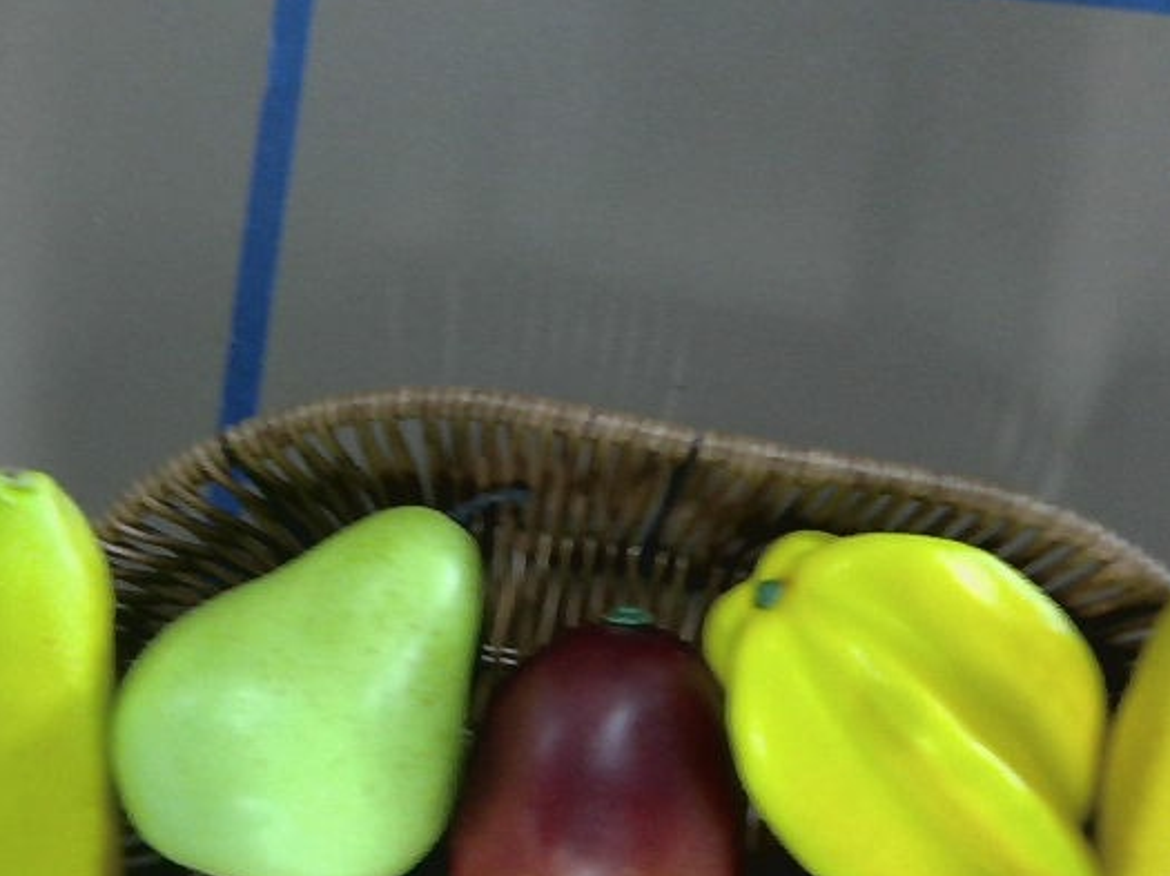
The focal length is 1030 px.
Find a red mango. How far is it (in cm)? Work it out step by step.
Position in the image: (593, 852)
Endpoints: (460, 801), (740, 801)
Size in pixels = 740 - 460 = 280 px
True size: about 5.9 cm
Depth = focal length * true size / size in pixels = 1030 * 5.9 / 280 = 21.7 cm
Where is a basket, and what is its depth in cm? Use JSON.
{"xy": [598, 511], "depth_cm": 24.5}
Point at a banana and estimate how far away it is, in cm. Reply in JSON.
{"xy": [23, 600], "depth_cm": 19.9}
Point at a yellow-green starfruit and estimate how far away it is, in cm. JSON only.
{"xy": [914, 696], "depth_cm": 18.3}
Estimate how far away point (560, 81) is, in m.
0.25
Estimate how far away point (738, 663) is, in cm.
20.0
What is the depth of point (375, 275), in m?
0.26
